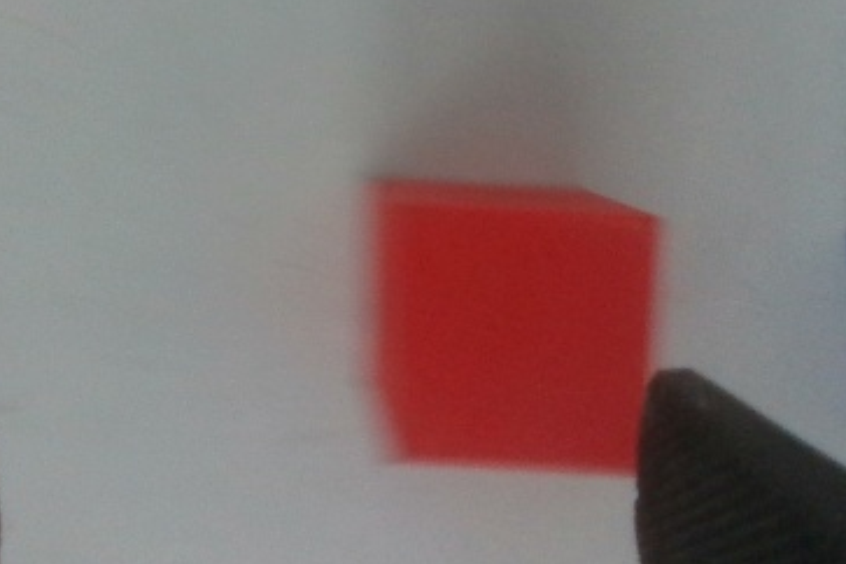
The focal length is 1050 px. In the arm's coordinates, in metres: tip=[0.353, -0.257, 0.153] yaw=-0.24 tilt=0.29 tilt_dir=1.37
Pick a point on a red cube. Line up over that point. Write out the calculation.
Red cube: at (511, 266)
Spot straight below the gripper: (318, 259)
Offset right in the picture: about 0.036 m
Offset up in the picture: about 0.005 m
Picture right, in the arm's axes = (cos(yaw), sin(yaw)) = (cos(-0.24), sin(-0.24)) = (0.971, -0.238)
Picture up, in the arm's axes = (-sin(yaw), cos(yaw)) = (0.238, 0.971)
Move = offset right * picture right + offset up * picture up = 0.036 * (0.971, -0.238) + 0.005 * (0.238, 0.971) = (0.036, -0.004) m
New position = tip + move = (0.353, -0.257) + (0.036, -0.004) = (0.389, -0.261) m
Distance to move = sqrt(0.036^2 + (-0.004)^2) = 0.036 m
Lined up before moving (within 0.02 m)? 0.036 >= 0.02, so no
